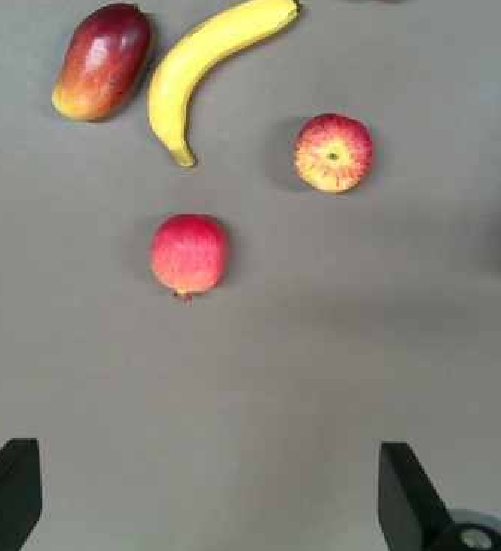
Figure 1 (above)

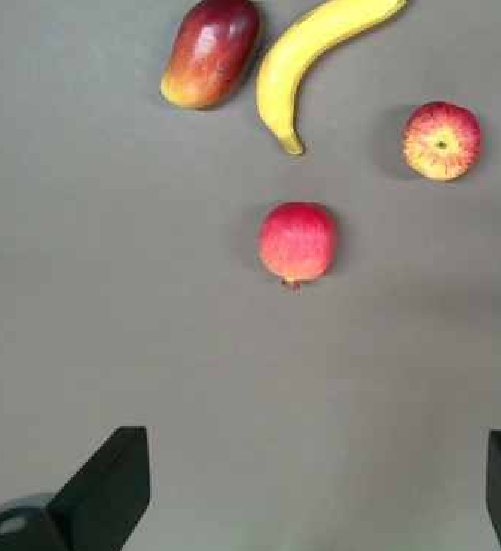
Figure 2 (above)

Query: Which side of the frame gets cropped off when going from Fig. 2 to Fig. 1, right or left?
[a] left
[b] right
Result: [a]
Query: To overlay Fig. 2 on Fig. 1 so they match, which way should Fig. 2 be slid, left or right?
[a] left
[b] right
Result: [a]
